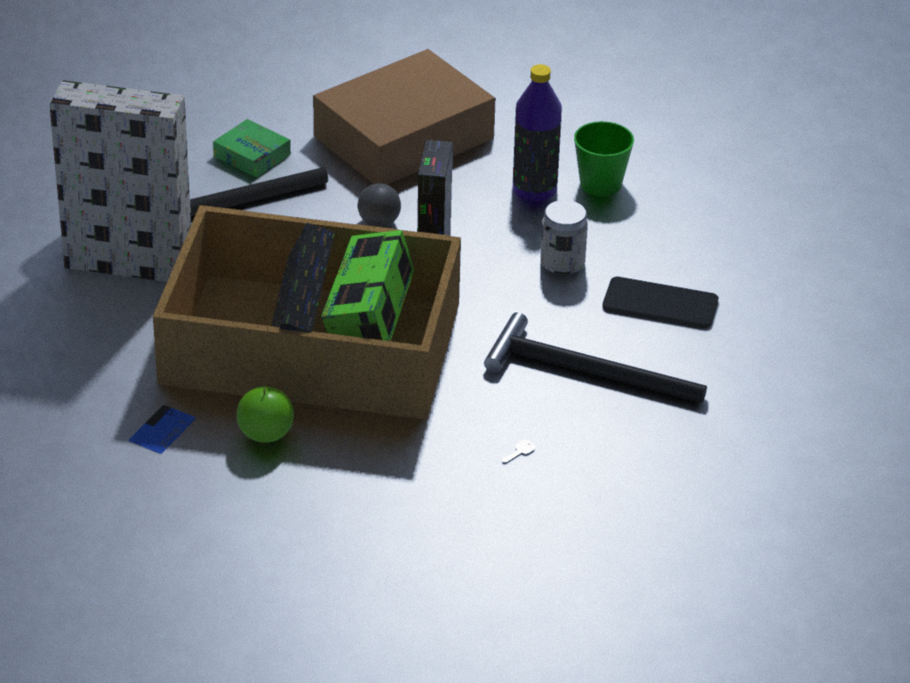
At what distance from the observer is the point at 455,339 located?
371.3cm

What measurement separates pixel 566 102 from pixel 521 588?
110.4 cm

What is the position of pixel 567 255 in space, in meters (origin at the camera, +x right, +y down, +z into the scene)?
(0.163, -0.125, 3.804)

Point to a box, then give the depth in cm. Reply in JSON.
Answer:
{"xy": [303, 280], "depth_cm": 356.6}

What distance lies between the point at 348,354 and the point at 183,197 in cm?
38.9

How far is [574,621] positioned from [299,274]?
0.64m

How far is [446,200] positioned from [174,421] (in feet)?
1.72

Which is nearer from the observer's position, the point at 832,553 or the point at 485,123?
the point at 832,553

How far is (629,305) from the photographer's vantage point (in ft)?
12.36

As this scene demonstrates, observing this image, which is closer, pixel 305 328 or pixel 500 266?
pixel 305 328

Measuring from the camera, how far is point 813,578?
335.3 cm

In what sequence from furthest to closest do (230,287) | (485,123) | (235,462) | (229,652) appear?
1. (485,123)
2. (230,287)
3. (235,462)
4. (229,652)

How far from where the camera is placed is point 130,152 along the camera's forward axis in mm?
3664

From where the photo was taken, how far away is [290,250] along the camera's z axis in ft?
12.31

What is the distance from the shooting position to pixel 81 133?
3659mm

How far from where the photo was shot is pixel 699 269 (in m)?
3.85

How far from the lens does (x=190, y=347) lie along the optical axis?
3.57 m

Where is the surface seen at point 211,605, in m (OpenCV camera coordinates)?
(-0.307, 0.332, 3.293)
